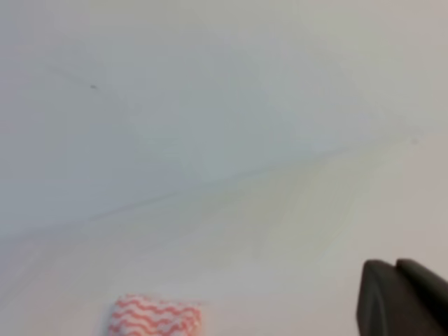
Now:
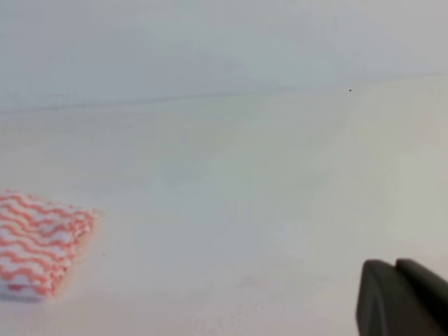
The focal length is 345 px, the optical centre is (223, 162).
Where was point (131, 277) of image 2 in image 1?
out of view
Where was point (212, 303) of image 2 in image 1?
out of view
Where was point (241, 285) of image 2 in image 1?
out of view
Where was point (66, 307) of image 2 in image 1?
out of view
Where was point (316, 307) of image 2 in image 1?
out of view
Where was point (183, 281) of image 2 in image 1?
out of view
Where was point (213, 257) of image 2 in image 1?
out of view
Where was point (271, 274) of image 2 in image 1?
out of view
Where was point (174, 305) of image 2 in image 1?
out of view
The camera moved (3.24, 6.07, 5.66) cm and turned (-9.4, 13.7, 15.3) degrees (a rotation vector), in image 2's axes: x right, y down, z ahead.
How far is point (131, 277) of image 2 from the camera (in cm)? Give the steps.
In image 1: out of view, so can't triangulate
Depth: about 29.1 cm
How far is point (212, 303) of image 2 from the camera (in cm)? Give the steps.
In image 1: out of view, so can't triangulate
Depth: about 27.1 cm
